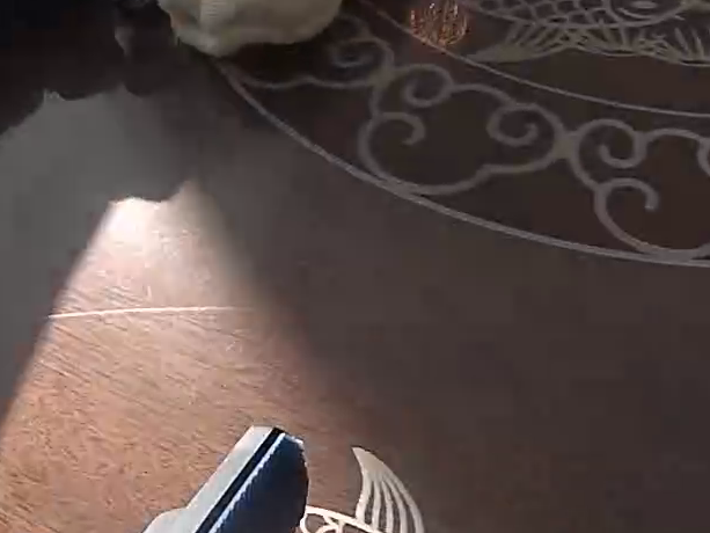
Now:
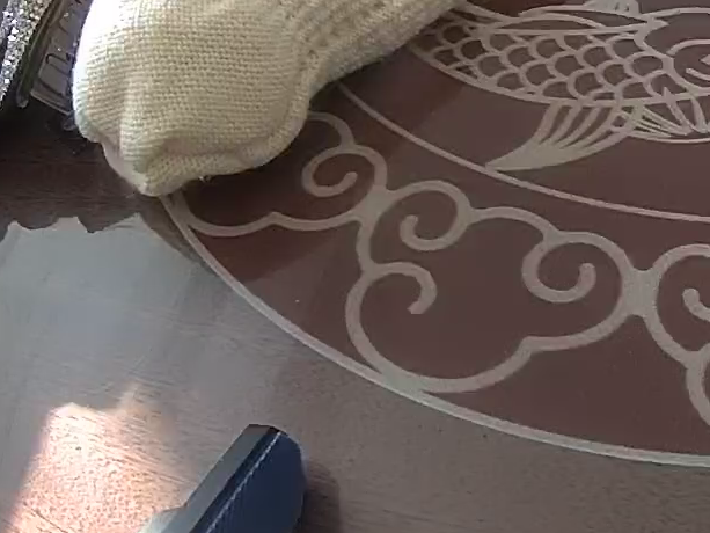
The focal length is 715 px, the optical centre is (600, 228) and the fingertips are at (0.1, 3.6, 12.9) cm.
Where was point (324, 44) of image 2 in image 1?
out of view
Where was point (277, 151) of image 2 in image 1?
[315, 32]
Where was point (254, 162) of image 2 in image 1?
[298, 38]
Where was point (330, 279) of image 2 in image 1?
[347, 120]
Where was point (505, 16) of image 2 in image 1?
out of view
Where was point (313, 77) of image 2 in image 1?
out of view
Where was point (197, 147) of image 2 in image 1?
[259, 21]
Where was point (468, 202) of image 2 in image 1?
[452, 78]
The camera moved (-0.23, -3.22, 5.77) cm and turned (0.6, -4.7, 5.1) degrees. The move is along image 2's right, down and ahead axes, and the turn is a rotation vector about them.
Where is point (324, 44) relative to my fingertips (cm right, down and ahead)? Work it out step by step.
Match in image 1: out of view, so can't triangulate
Estimated depth: about 14.5 cm
Right of the camera: about -6.0 cm
Down from the camera: about -4.0 cm
Offset = (right, down, depth) - fingertips = (-6.0, -4.0, 14.5) - (0.1, 3.6, 12.9) = (-6.1, -7.6, 1.6) cm
Would closing now pinch that exact spot? no
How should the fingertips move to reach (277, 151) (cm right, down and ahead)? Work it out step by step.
Match in image 1: (315, 32)
Lens distortion: too large to triangulate
Estimated depth: about 14.3 cm
Right of the camera: about -7.0 cm
Down from the camera: about -1.7 cm
Offset = (right, down, depth) - fingertips = (-7.0, -1.7, 14.3) - (0.1, 3.6, 12.9) = (-7.1, -5.3, 1.4) cm
Would closing now pinch that exact spot? no
